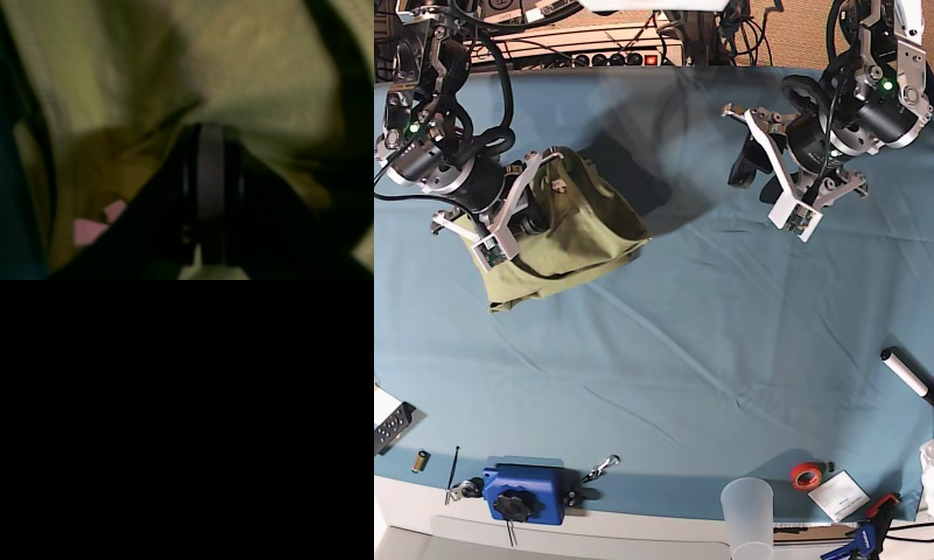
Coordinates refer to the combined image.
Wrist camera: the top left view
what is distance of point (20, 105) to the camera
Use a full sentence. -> The camera is separated from point (20, 105) by 196 mm.
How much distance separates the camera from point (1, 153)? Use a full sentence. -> The distance from the camera to point (1, 153) is 194 mm.
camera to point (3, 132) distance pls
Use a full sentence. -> In this image, the depth of point (3, 132) is roughly 196 mm.
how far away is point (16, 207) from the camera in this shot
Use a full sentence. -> The distance between the lens and point (16, 207) is 190 mm.
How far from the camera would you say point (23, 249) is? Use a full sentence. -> The depth of point (23, 249) is 188 mm.
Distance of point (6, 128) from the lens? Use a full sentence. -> From where the picture was taken, point (6, 128) is about 196 mm away.
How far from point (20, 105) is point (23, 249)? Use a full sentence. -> The direct distance between point (23, 249) and point (20, 105) works out to 81 mm.
